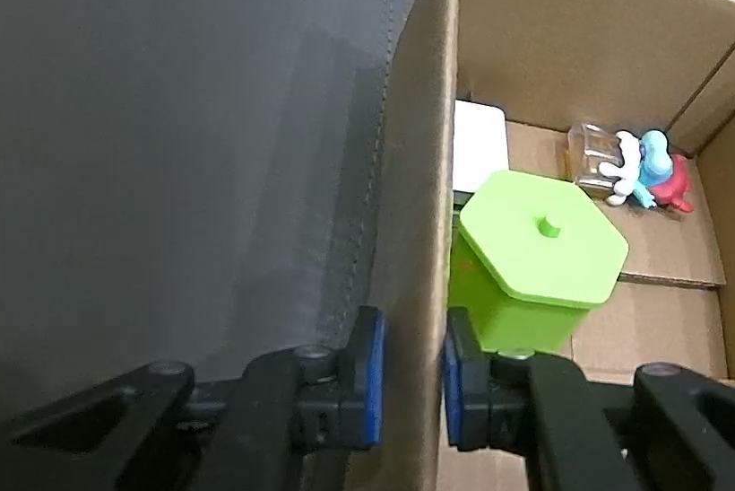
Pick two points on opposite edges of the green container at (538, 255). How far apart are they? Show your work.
Physical span: about 4.9 cm
Opposite edges: (464, 206), (583, 316)
Apparent span = sqrt((583 - 464)^2 + (316 - 206)^2) = 162 px
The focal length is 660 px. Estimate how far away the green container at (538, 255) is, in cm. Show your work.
Depth = focal length * physical span / apparent span = 660 * 4.9 / 162 = 20.0 cm
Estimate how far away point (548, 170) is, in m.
0.278
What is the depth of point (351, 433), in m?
0.089
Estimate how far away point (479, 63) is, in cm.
26.1
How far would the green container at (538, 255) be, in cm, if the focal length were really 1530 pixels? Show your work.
Depth = focal length * physical span / apparent span = 1530 * 4.9 / 162 = 46.3 cm
